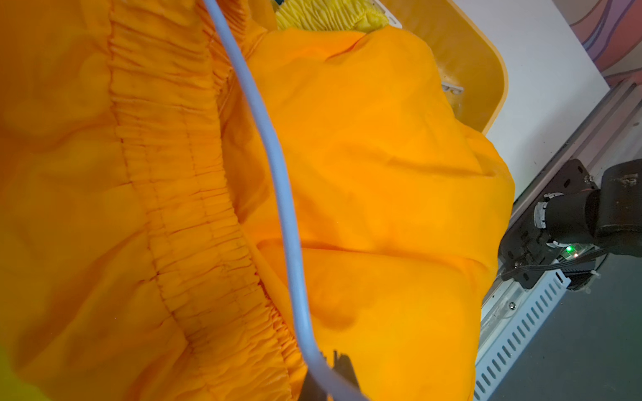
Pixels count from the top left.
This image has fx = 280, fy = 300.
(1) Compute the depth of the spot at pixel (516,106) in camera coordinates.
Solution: 40.9 cm
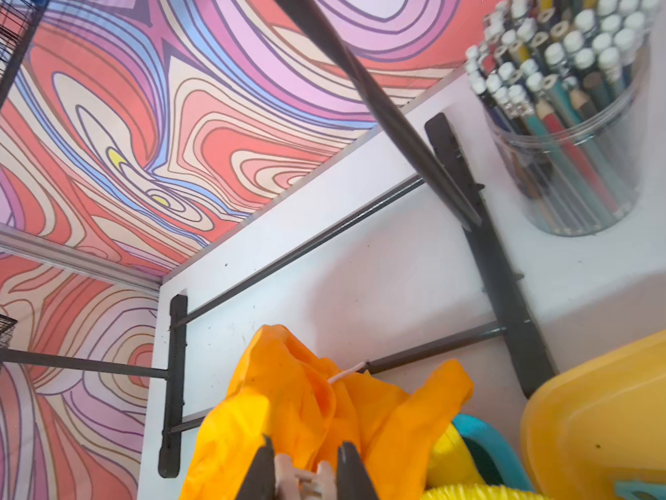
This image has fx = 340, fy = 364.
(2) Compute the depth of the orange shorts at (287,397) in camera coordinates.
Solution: 19.2 cm
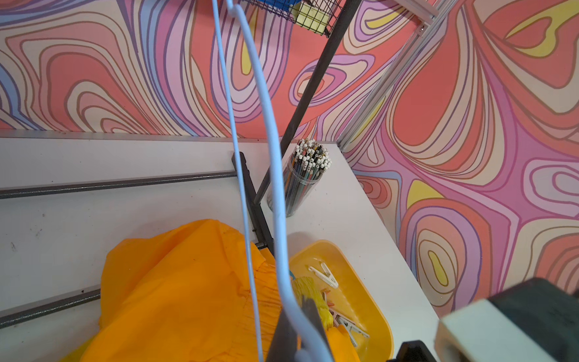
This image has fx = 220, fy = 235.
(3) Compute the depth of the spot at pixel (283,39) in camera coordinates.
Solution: 52.6 cm
